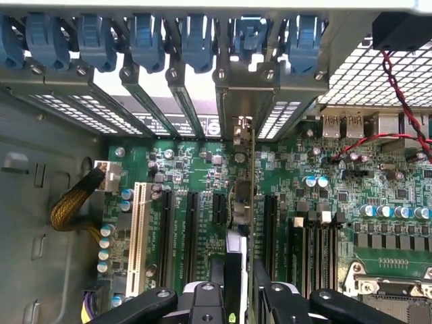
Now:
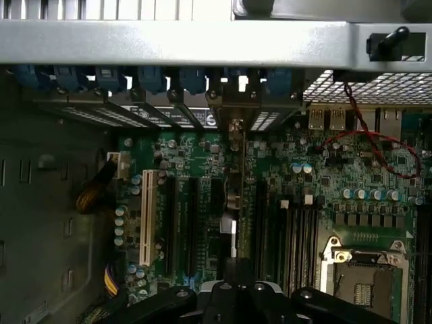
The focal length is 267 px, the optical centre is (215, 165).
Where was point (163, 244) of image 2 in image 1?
[155, 271]
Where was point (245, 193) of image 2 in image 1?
[252, 210]
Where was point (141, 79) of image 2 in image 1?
[134, 51]
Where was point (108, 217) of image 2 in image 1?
[91, 237]
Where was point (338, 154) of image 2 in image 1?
[356, 167]
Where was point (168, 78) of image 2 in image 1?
[167, 55]
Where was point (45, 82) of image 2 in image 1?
[15, 54]
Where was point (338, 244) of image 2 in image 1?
[362, 271]
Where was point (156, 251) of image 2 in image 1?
[147, 279]
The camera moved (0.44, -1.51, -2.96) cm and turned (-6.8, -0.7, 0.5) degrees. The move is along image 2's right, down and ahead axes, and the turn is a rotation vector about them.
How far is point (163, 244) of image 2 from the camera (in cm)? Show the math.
Same point in image 1: (155, 271)
Lens distortion: small
With the camera's turn undone = (155, 271) rotated by (6.8, 0.7, -0.5) degrees = (161, 236)
Disparity in y = 236 - 244 = -8 px, too small to triangulate
Depth: about 24.4 cm
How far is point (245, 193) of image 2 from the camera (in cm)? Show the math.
Same point in image 1: (252, 210)
Lens distortion: small
With the camera's turn undone = (252, 210) rotated by (6.8, 0.7, -0.5) degrees = (255, 178)
Disparity in y = 178 - 193 = -15 px
Pixels from centre = 178 - 165 = 13 px
Depth = (focal length * move down - pixels from centre * move ahead) / disparity = (267 * (-1.51) - 13 * (-2.96)) / (-15) = (-403.17 - (-38.48)) / (-15) = -364.69 / (-15) = 24.3 cm
